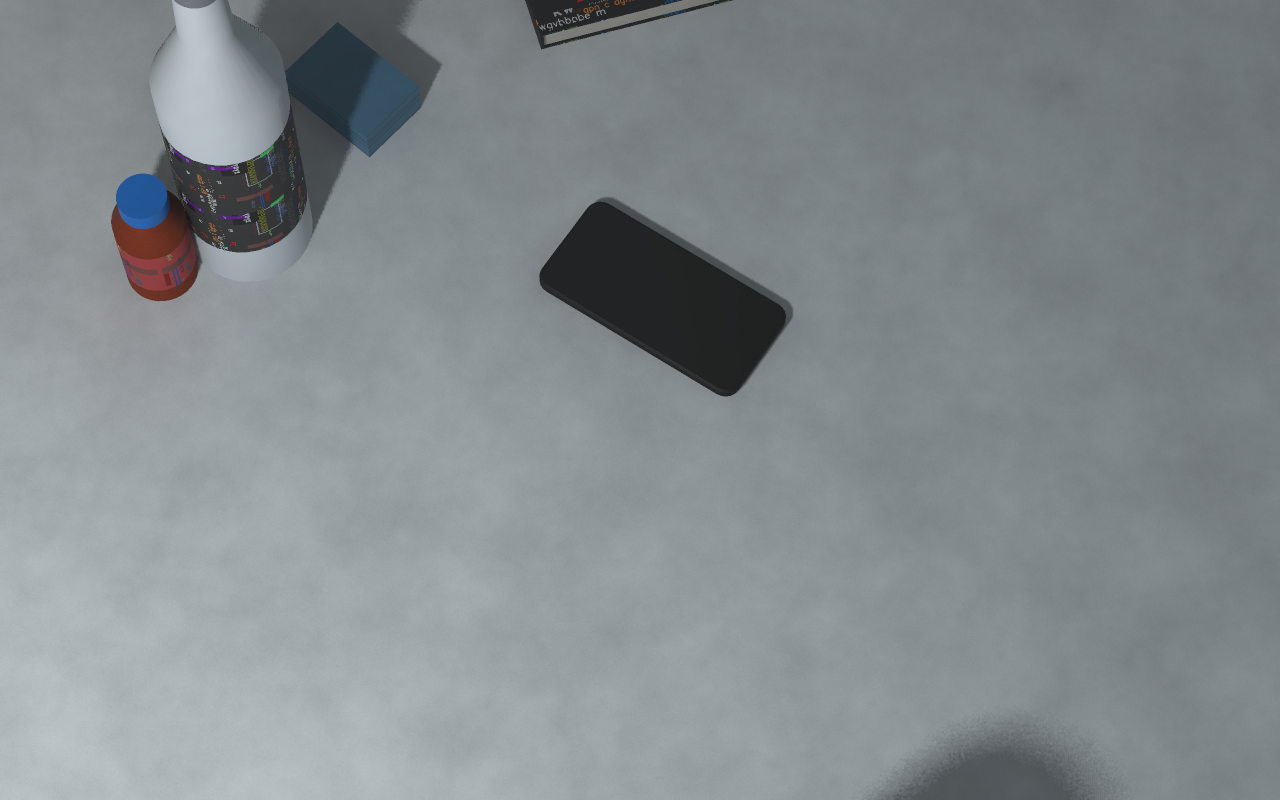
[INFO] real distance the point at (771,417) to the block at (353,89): 0.33 m
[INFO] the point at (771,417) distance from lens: 1.94 m
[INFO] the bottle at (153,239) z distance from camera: 1.90 m
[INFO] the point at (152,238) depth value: 1.90 m
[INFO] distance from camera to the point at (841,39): 2.05 m
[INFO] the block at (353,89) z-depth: 2.00 m
